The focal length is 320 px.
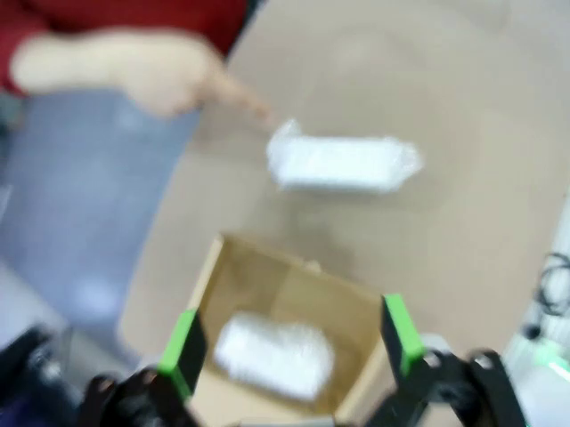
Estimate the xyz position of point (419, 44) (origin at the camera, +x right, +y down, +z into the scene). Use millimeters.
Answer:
(210, -279, 433)

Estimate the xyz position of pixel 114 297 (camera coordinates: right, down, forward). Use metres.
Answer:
(-0.910, 0.411, 1.497)

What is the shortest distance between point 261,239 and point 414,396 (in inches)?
15.35

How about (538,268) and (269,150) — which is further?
(538,268)

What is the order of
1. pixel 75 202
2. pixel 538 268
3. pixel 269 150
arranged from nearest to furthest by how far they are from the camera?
pixel 269 150 < pixel 538 268 < pixel 75 202

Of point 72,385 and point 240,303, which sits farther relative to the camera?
point 72,385

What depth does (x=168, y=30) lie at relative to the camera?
487 millimetres

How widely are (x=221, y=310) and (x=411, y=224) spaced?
30.3 centimetres

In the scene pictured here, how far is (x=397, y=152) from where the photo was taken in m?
0.358

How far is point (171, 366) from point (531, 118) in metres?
0.575

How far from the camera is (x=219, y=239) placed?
1.225 ft

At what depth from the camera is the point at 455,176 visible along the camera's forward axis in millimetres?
424

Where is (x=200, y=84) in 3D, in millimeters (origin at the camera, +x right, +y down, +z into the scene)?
(-83, -127, 281)

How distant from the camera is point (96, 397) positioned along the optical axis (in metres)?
0.086

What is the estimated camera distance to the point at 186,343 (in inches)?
4.87

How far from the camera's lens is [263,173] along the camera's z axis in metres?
0.462

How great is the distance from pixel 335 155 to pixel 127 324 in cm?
43.8

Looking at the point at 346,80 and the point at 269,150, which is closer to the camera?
the point at 269,150

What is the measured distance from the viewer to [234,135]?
468 millimetres

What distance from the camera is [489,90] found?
0.416 meters

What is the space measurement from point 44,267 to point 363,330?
6.522 ft

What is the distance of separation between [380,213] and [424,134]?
0.438 feet

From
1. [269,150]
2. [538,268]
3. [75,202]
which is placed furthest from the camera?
[75,202]
